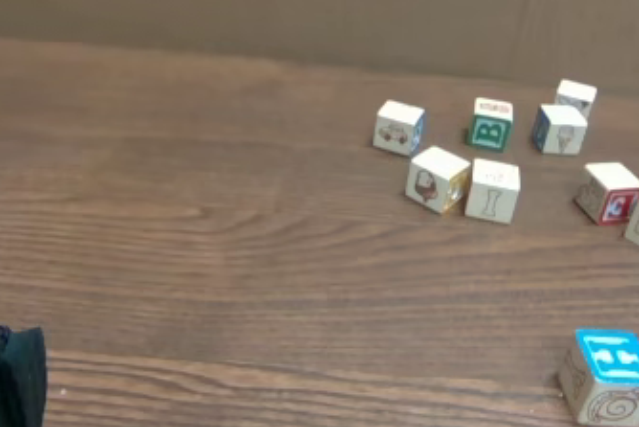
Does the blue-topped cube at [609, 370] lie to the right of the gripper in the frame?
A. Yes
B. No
A
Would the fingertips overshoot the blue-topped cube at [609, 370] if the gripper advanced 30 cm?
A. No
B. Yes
B
